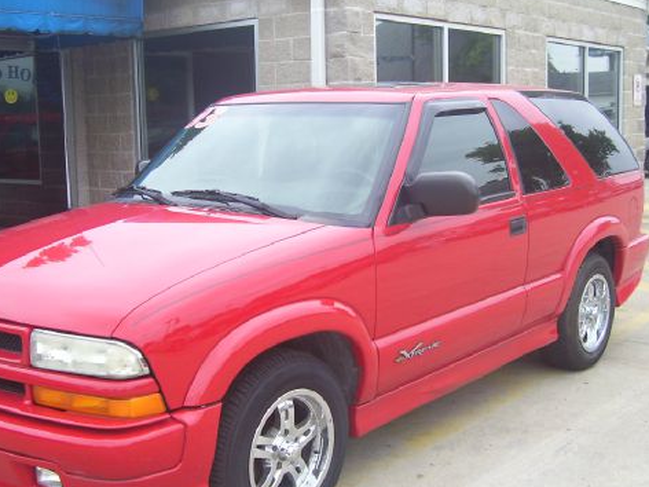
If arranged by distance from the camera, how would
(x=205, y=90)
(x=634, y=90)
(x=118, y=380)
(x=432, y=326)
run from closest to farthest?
1. (x=118, y=380)
2. (x=432, y=326)
3. (x=205, y=90)
4. (x=634, y=90)

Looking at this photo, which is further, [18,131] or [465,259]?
[18,131]

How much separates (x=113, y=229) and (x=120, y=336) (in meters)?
1.00

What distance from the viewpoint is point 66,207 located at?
10711 mm

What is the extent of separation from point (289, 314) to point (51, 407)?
0.94m

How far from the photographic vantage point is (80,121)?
10564 mm

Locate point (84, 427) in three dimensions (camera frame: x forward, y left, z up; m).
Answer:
(2.90, 0.82, -0.63)

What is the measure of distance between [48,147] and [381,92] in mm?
7459

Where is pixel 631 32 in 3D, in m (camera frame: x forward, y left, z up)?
(14.55, -5.22, 3.59)

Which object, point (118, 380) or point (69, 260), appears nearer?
point (118, 380)

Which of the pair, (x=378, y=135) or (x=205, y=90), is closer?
(x=378, y=135)

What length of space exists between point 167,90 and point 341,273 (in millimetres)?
7138

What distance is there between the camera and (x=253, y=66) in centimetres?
937

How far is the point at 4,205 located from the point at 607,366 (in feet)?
27.8

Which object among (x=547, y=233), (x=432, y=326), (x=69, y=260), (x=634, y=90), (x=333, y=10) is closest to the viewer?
(x=69, y=260)

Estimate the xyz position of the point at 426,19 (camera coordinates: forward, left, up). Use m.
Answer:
(9.75, -1.17, 2.56)

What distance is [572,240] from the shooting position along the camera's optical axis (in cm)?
517

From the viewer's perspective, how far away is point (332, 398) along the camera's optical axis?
3551 millimetres

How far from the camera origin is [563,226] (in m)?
5.05

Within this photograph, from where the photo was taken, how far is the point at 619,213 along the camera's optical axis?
5.72 m

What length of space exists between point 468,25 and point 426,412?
6.77m

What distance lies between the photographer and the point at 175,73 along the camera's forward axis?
33.0 ft

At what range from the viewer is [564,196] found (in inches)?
200
